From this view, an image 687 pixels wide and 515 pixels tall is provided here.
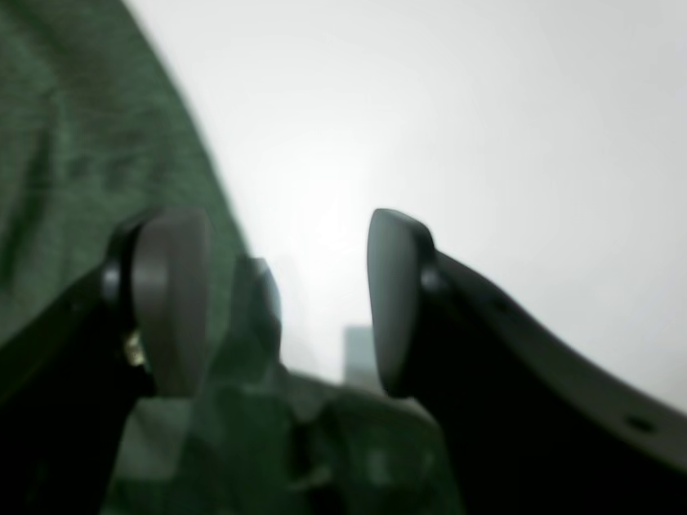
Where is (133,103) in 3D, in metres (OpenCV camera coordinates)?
(-0.092, -0.067, 0.190)

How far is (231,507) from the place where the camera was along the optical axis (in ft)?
0.567

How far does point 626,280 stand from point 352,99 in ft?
0.419

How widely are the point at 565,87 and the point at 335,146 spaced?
9.2 cm

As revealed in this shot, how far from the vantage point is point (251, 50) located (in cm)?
18.9

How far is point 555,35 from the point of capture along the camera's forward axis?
0.184m

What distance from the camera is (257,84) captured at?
189 millimetres

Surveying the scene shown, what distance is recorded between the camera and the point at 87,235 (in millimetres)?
167

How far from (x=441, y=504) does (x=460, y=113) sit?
0.504ft

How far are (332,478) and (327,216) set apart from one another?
4.09 inches

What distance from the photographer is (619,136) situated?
0.181 m

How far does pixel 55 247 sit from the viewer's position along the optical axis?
0.166 metres

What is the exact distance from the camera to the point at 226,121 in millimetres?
189

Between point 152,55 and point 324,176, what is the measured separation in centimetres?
9.4

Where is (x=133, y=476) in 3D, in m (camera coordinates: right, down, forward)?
(-0.088, 0.092, 0.179)

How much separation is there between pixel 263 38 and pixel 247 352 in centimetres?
13.2

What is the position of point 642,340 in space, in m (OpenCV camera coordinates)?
(0.112, 0.031, 0.176)

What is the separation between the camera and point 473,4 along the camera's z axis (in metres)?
0.186
